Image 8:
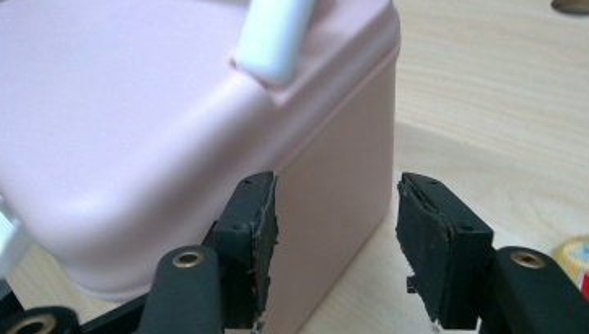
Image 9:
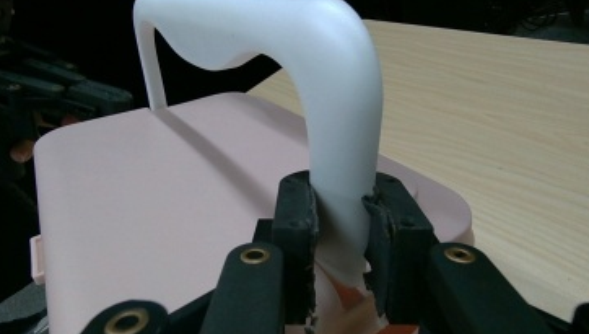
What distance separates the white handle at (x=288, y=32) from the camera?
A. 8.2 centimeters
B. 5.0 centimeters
A.
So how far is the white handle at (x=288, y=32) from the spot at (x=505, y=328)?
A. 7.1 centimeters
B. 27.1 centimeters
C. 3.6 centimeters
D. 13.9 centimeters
A.
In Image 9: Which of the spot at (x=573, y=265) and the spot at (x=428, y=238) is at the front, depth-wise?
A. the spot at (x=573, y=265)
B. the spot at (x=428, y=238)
B.
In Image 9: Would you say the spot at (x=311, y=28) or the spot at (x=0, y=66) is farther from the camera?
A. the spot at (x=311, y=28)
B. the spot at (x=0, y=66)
B.
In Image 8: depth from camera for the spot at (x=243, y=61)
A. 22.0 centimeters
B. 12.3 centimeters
B.
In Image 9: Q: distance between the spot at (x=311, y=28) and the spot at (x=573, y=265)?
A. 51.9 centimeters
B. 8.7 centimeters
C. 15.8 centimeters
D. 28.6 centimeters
D.
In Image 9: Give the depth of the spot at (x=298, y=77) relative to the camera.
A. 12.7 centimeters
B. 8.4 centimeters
B.
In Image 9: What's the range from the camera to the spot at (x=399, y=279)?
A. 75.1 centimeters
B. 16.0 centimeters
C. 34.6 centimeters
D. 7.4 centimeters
D.
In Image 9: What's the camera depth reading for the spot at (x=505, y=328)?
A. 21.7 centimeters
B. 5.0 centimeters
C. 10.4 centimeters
B.
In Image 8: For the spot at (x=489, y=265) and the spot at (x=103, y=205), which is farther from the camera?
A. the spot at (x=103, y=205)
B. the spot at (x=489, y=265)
A.
